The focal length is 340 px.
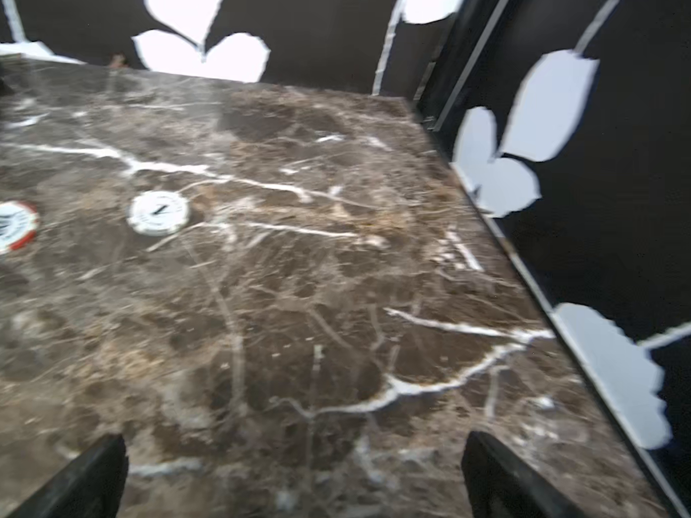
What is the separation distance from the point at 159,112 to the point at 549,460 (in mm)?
348

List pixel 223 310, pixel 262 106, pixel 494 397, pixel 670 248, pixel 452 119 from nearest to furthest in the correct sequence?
pixel 223 310, pixel 494 397, pixel 670 248, pixel 262 106, pixel 452 119

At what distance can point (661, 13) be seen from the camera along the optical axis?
27.3cm

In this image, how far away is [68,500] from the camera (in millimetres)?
63

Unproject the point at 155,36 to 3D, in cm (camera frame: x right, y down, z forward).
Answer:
(-18.7, -20.5, 30.7)

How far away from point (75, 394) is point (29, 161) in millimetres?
163

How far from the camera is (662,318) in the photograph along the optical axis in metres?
0.276

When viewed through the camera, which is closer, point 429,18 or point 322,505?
point 322,505

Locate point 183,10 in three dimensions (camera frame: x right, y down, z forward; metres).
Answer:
(-0.154, -0.221, 0.301)

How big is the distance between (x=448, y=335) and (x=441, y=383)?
0.032 metres

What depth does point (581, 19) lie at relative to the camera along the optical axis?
0.315m

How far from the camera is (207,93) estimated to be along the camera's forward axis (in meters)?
0.309

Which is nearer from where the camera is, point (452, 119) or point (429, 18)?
point (429, 18)

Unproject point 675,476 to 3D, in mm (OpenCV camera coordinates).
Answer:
(176, 110, 218)

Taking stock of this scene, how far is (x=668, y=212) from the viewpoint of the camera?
0.276 meters

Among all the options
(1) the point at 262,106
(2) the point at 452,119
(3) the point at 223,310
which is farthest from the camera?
(2) the point at 452,119

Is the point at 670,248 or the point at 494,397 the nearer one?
the point at 494,397

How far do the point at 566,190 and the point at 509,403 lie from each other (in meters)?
0.202

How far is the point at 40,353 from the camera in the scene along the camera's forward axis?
0.455ft

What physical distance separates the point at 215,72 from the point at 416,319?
31.4cm

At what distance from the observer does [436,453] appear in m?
0.177

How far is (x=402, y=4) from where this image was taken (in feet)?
1.199

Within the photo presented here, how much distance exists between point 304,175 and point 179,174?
97 mm
